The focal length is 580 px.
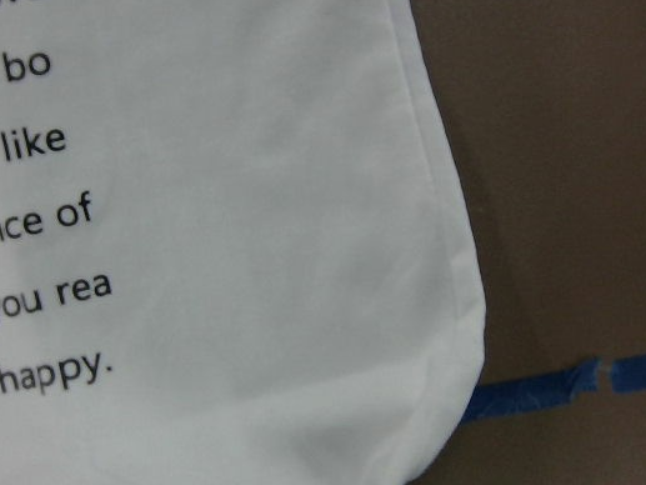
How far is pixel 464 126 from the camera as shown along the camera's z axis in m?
0.17

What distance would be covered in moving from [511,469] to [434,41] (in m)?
0.13

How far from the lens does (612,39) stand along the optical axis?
0.527 ft

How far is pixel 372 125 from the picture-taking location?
0.536 feet

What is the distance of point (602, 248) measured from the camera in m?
0.17

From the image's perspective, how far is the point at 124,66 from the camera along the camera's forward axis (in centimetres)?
16.8

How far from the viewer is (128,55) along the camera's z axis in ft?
0.55

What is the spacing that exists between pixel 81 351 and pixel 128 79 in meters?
0.08

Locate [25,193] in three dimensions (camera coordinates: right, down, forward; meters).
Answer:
(-0.088, -0.015, 0.172)

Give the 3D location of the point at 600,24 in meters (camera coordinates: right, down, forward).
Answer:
(0.079, -0.062, 0.161)

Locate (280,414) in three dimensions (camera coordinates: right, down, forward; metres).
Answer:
(-0.012, 0.050, 0.171)

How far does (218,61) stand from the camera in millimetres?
165

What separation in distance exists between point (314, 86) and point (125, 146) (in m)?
0.06

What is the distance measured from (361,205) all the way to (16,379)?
0.12m

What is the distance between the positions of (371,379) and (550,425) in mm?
54

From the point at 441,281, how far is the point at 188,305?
7.4 cm

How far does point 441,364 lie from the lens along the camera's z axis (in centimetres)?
16.4

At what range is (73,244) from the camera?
17.3 centimetres
